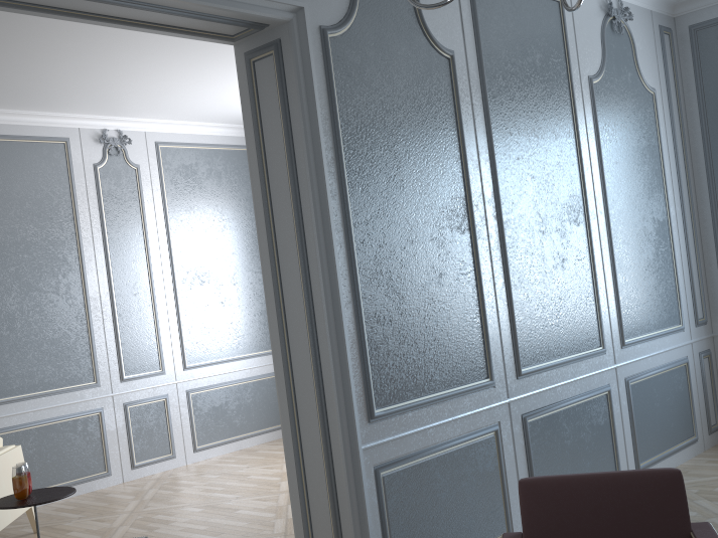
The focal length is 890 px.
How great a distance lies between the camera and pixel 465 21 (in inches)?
155

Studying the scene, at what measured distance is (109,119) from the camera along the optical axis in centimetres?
674

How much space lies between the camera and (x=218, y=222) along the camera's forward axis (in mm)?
7487

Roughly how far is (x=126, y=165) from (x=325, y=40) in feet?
13.1

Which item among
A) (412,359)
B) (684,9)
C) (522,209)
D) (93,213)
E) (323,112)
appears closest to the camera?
(323,112)

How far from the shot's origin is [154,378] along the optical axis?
6842mm

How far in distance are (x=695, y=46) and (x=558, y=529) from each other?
13.3 feet

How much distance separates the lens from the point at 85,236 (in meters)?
6.53

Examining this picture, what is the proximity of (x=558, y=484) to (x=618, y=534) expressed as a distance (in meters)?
0.20

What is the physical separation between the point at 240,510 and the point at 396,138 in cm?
275

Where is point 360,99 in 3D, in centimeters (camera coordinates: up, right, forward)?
(64, 0, 336)

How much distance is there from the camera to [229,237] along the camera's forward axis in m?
7.56

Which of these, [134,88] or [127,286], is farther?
[127,286]

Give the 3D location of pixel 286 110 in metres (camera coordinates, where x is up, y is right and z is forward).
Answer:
(0.57, -0.26, 3.19)

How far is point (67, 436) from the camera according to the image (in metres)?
6.25

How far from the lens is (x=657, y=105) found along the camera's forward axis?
210 inches

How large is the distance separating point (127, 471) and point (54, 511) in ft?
2.68

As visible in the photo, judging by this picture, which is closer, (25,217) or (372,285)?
(372,285)

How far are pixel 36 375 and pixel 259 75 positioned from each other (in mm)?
3706

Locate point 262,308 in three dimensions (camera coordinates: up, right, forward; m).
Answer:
(-0.34, -0.84, 7.75)

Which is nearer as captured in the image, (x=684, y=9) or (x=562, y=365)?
(x=562, y=365)

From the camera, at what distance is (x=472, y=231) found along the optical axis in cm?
381

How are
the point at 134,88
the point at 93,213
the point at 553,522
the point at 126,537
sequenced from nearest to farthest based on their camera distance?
the point at 553,522 → the point at 126,537 → the point at 134,88 → the point at 93,213
